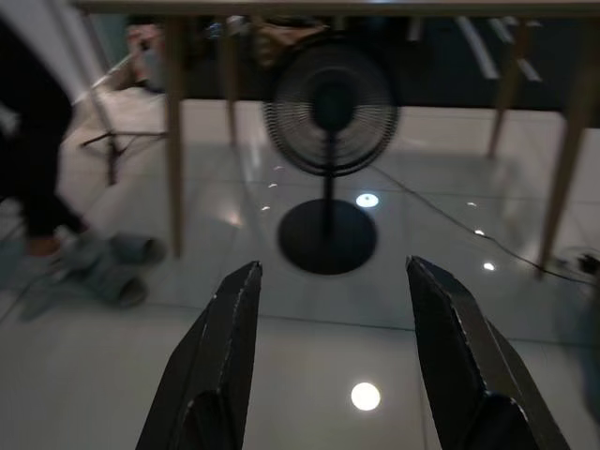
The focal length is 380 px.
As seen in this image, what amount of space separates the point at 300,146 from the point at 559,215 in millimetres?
697

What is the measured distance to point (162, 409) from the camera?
67mm

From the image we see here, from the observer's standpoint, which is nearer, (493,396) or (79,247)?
(493,396)

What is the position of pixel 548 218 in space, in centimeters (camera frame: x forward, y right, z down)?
(101.3, 64.9, -1.0)

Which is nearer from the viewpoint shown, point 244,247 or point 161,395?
point 161,395

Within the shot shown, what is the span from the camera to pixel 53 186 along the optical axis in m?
0.946

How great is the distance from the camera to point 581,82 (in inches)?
31.64

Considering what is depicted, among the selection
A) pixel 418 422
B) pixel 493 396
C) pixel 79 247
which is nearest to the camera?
pixel 493 396

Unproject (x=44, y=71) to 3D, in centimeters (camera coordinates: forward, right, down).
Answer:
(89.9, -61.1, -35.5)

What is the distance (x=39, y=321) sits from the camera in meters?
1.027

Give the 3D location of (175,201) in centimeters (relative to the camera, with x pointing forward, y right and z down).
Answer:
(107.0, -35.7, -6.1)

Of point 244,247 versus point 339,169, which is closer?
point 339,169

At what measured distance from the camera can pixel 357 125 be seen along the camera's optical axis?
929 millimetres

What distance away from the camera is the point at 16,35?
33.98 inches

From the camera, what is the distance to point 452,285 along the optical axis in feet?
0.299

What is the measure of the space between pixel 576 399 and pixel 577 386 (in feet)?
0.109

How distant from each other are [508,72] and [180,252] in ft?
4.044

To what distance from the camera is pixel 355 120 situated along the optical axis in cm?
92.7

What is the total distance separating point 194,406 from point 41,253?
1.110 metres

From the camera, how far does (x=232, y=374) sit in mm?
73

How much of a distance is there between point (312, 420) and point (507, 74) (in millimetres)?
1234

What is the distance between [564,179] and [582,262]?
339 mm

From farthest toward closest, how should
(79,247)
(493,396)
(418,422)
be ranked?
(79,247), (418,422), (493,396)
